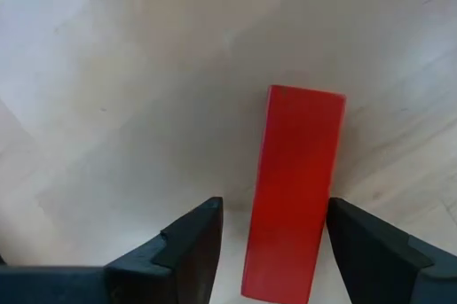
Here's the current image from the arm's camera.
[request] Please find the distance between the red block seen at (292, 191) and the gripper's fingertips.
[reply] 1.8 cm.
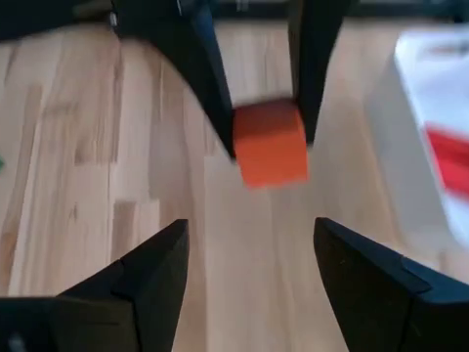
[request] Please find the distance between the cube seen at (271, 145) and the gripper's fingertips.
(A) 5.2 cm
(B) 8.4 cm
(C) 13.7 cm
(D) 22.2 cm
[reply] A
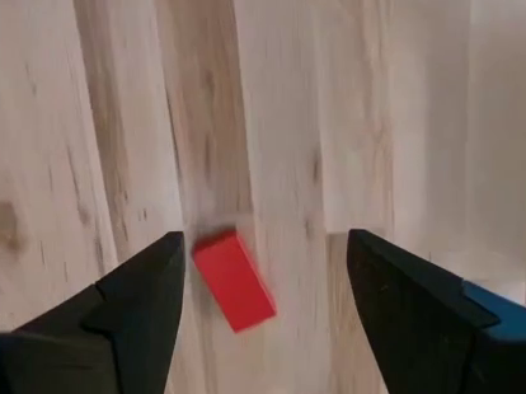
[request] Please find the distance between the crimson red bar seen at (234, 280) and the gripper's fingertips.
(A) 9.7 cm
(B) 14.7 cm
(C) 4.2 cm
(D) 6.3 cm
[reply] B
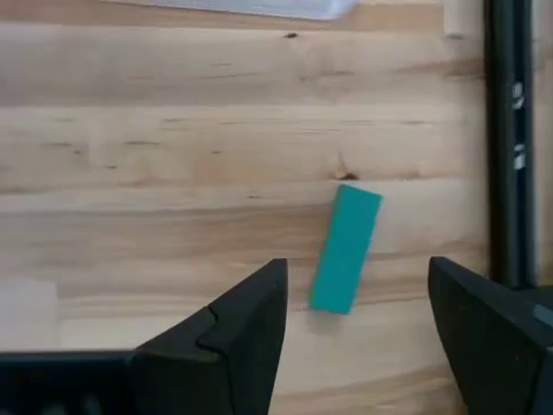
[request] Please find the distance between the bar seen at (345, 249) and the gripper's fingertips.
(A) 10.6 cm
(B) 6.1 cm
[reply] A
